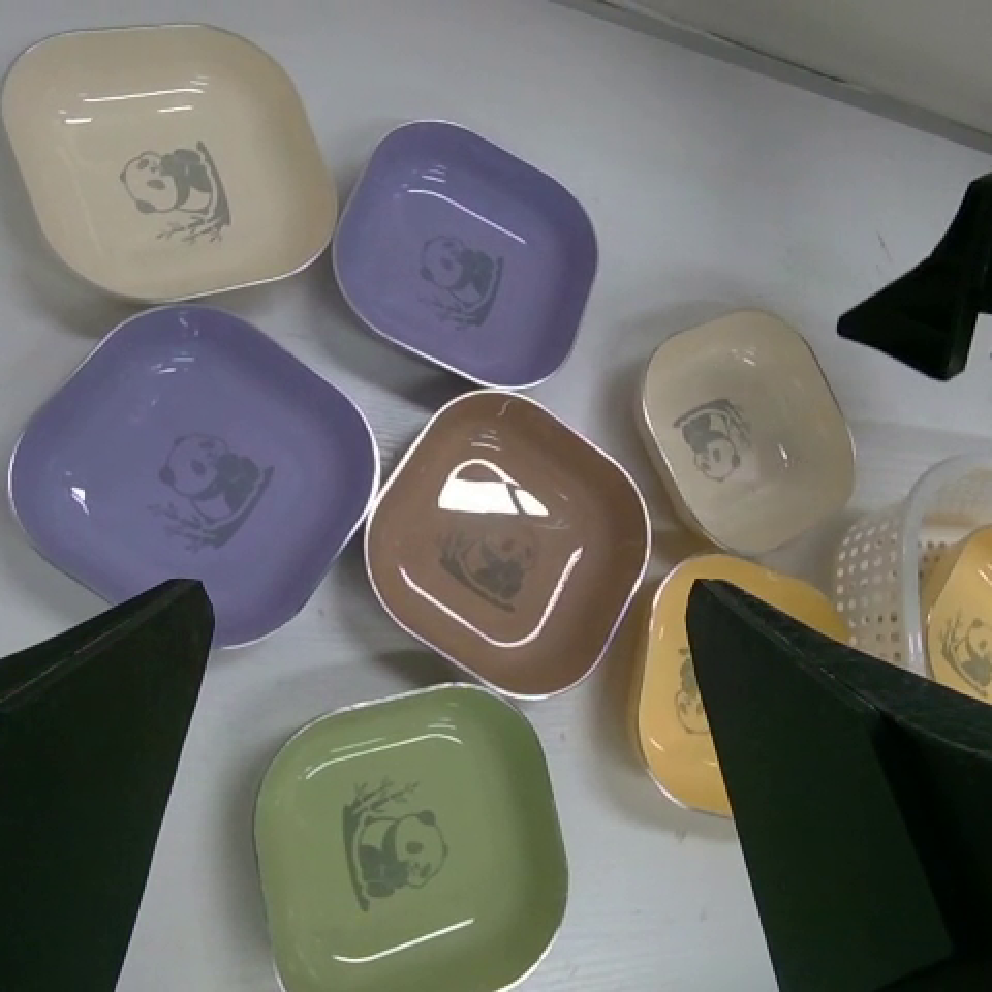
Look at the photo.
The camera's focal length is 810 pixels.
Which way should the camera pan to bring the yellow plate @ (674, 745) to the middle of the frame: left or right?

right

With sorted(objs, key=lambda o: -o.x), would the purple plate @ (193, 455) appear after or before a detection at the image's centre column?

after

